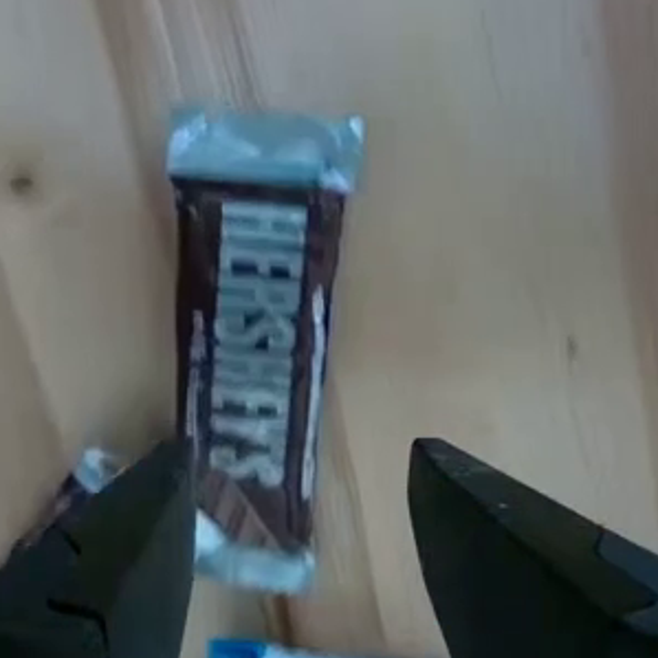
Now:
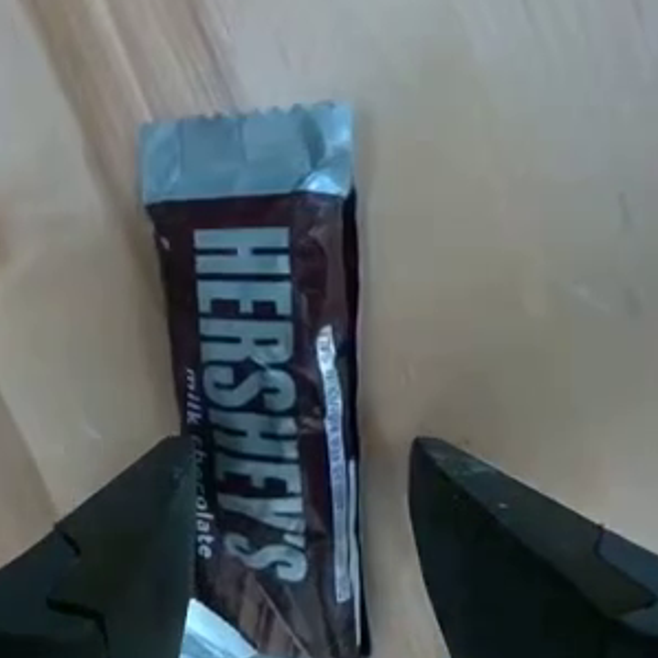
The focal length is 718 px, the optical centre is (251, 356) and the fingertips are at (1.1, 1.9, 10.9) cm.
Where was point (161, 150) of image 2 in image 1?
[195, 136]
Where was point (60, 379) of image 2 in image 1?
[73, 305]
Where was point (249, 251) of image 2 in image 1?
[270, 226]
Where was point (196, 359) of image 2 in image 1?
[211, 306]
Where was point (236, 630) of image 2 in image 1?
[212, 522]
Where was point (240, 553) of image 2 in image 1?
[226, 464]
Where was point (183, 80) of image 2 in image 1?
[214, 72]
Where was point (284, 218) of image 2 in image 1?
[303, 204]
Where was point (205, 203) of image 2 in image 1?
[235, 186]
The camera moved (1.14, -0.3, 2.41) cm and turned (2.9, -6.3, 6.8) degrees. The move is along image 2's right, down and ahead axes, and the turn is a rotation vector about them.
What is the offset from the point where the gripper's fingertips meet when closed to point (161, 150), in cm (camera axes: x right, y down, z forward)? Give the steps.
Same point in image 1: (195, 136)
Lens distortion: small
With the camera's turn undone = (195, 136) rotated by (-2.9, 6.3, -6.8) degrees = (251, 179)
Parallax in x = 251 - 161 = 90 px
Pixels from centre = 251 - 251 = 0 px
Depth = (focal length * move right - pixels from centre * move ahead) / parallax = (718 * 1.14 - 0 * 2.41) / 90 = (818.52 - 0) / 90 = 818.52 / 90 = 9.1 cm
Right of the camera = (x - centre x) * depth / focal length = (161 - 251) * 9.1 / 718 = -1.1 cm
Down from the camera = (y - centre y) * depth / focal length = (150 - 356) * 9.1 / 718 = -2.6 cm
Offset = (right, down, depth) - fingertips = (-1.1, -2.6, 9.1) - (1.1, 1.9, 10.9) = (-2.2, -4.5, -1.8) cm
Would closing now pinch that exact spot? no
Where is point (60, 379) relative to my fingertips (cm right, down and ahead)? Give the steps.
Same point in image 1: (73, 305)
Lens distortion: small
With the camera's turn undone = (73, 305) rotated by (-2.9, 6.3, -6.8) degrees = (152, 358)
Parallax in x = 152 - 60 = 92 px
Pixels from centre = 152 - 251 = -99 px
Depth = (focal length * move right - pixels from centre * move ahead) / parallax = (718 * 1.14 - (-99) * 2.41) / 92 = (818.52 - (-238.59)) / 92 = 1057.11 / 92 = 11.5 cm
Right of the camera = (x - centre x) * depth / focal length = (60 - 251) * 11.5 / 718 = -3.1 cm
Down from the camera = (y - centre y) * depth / focal length = (379 - 356) * 11.5 / 718 = 0.4 cm
Offset = (right, down, depth) - fingertips = (-3.1, 0.4, 11.5) - (1.1, 1.9, 10.9) = (-4.2, -1.5, 0.6) cm
Would closing now pinch that exact spot? maybe
